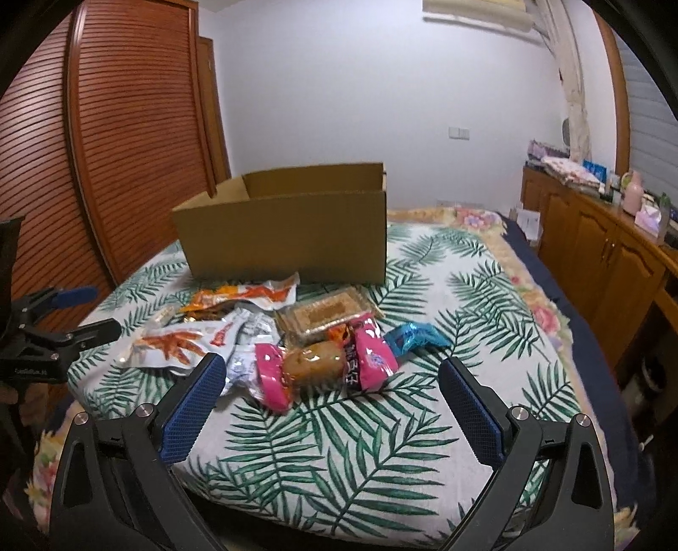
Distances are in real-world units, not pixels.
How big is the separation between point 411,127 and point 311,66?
0.929 meters

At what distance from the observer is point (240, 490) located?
0.133 meters

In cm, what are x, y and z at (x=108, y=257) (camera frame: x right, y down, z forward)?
(-76.2, -8.1, 64.3)

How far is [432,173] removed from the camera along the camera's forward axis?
1.844m

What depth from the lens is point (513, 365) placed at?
0.649ft

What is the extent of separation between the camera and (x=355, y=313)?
0.261 m

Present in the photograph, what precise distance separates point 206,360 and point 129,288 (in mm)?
453

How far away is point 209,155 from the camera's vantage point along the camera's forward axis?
112.5cm

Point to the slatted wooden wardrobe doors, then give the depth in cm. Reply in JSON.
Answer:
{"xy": [126, 148], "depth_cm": 64.4}

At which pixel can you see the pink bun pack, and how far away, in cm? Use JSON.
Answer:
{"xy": [313, 364], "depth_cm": 19.8}

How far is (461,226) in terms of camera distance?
1.132 meters

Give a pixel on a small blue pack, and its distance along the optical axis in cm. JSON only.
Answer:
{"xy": [413, 334], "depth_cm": 22.7}

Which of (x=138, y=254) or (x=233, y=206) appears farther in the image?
(x=138, y=254)

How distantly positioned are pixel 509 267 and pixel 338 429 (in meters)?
0.911

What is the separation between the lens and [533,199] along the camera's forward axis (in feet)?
4.905

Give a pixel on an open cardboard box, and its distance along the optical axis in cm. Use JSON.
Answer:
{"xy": [288, 237], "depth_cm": 31.4}

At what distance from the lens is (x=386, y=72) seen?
4.777 ft

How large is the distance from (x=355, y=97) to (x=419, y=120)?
1.702 ft

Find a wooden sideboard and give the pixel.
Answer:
(593, 246)

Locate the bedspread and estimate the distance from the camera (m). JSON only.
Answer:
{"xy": [339, 444], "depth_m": 0.166}

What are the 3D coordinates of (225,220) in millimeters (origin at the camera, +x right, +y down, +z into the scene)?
(-139, -79, 315)

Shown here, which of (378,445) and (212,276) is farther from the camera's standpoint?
(212,276)
